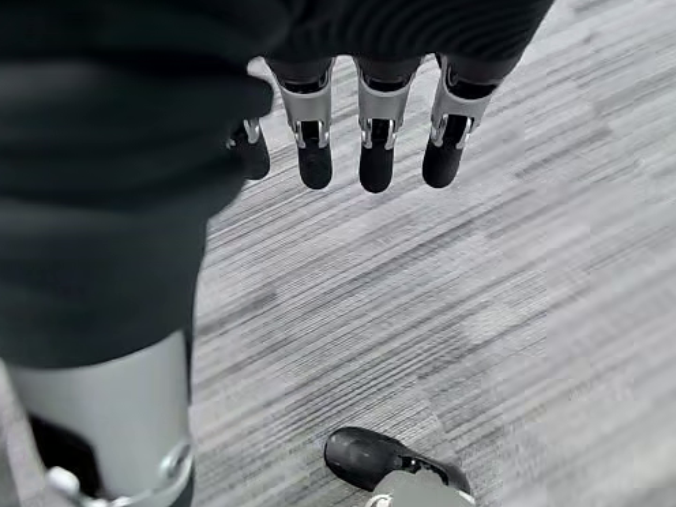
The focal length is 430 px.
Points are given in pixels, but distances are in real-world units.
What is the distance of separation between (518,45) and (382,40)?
4.2cm

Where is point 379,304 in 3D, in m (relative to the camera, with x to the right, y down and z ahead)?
(0.062, 0.077, 0.635)

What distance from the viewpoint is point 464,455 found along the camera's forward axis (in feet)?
1.860

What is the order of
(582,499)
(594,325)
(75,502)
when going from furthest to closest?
(594,325)
(582,499)
(75,502)

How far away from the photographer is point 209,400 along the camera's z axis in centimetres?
60.7

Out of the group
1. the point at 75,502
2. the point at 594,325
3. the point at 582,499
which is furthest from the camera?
the point at 594,325

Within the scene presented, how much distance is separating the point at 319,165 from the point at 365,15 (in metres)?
0.127

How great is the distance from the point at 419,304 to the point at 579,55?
20.99 inches

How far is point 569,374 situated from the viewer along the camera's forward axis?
1.950 ft

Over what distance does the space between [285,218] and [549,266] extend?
16.22 inches

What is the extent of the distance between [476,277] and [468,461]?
257 millimetres

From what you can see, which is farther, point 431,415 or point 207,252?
point 207,252

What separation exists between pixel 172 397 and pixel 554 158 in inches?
29.72

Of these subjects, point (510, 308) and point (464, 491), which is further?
point (510, 308)

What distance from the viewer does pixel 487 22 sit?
0.246ft

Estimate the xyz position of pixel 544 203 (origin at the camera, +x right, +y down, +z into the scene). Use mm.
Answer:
(325, -78, 672)

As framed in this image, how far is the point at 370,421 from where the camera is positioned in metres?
0.586

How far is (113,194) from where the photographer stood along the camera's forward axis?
4.7cm

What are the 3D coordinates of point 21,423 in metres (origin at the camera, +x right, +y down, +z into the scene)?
(-0.446, 0.240, 0.614)

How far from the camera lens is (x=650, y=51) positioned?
75.2cm

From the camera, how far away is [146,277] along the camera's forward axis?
0.052 metres

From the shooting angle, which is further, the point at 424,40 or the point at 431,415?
the point at 431,415

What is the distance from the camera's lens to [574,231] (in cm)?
65.6
